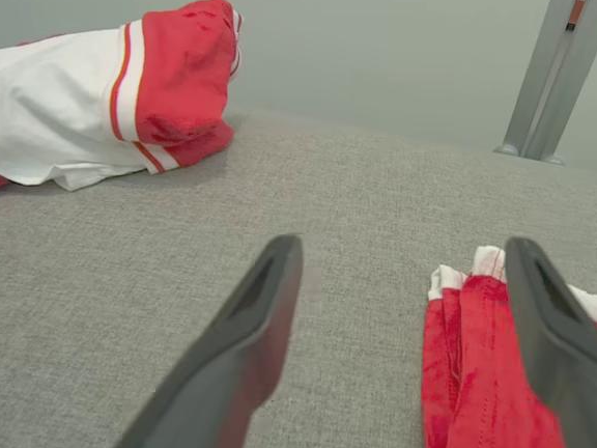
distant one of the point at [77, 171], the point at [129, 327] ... the point at [77, 171]
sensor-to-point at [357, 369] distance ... 0.215m
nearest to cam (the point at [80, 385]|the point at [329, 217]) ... the point at [80, 385]
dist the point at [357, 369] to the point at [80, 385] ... 0.108m
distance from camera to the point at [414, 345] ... 0.226m
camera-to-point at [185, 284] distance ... 0.252m
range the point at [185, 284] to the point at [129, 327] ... 0.032m
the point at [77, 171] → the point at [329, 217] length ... 0.143m
